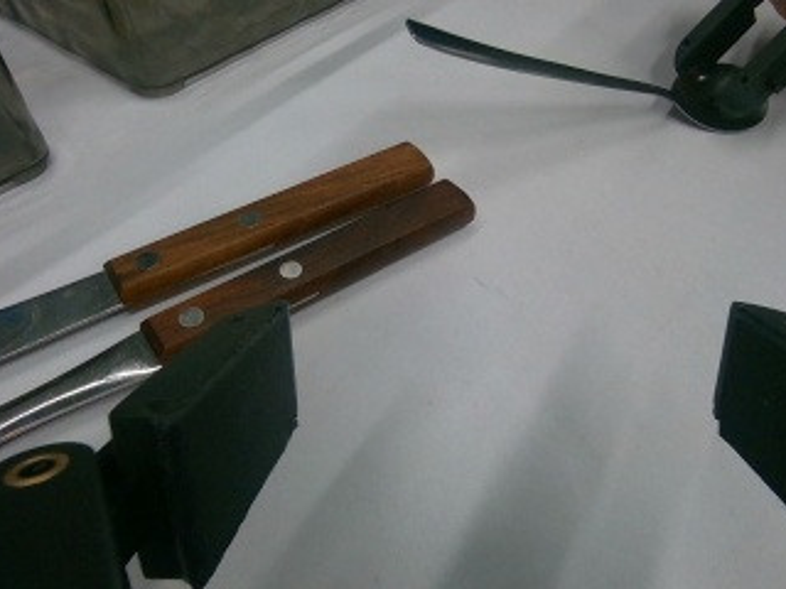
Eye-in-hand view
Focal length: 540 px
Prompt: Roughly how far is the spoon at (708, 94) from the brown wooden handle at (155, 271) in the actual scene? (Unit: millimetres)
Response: 223 millimetres

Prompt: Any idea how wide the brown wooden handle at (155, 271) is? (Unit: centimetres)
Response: 1.4 centimetres

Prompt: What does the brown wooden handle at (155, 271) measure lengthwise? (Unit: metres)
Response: 0.097 metres

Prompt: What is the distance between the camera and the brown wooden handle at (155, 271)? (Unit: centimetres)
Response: 13.5 centimetres

